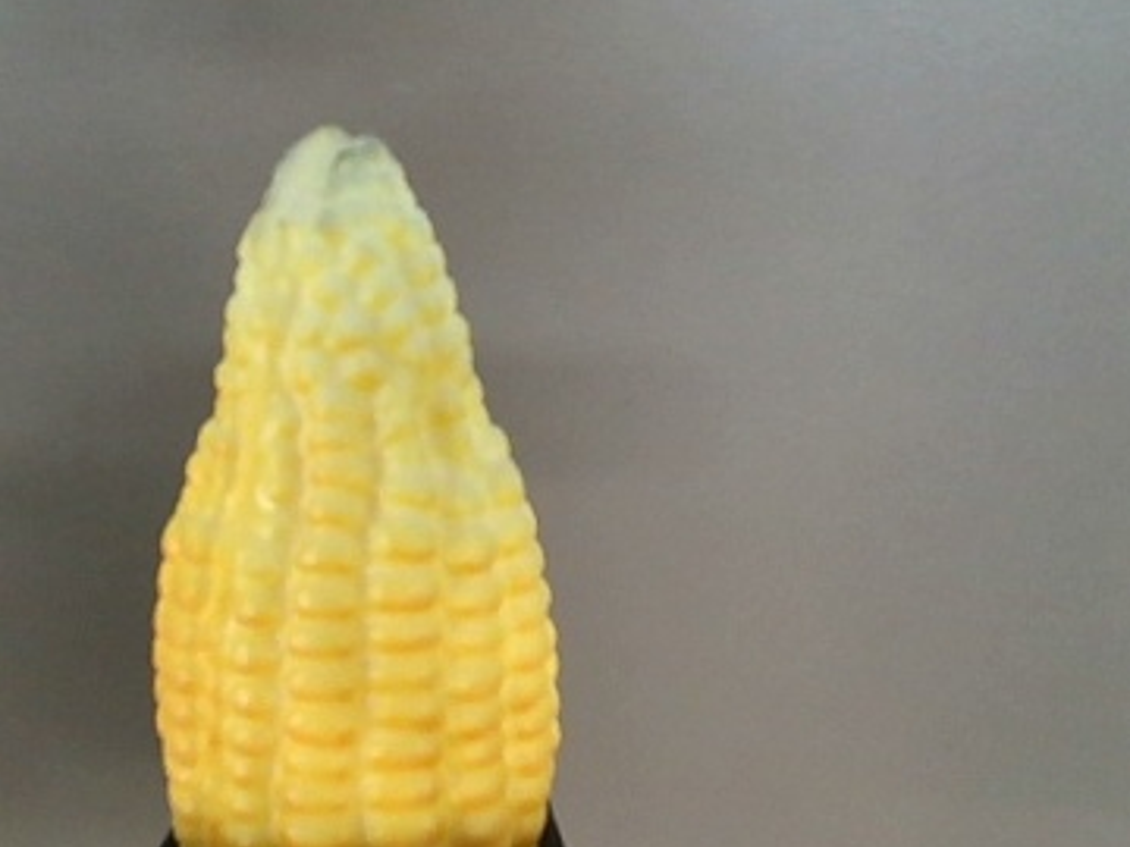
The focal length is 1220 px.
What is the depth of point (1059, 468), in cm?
28.4
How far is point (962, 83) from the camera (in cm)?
25.4
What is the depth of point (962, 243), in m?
0.267
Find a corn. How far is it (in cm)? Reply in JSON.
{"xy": [356, 628], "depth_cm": 11.0}
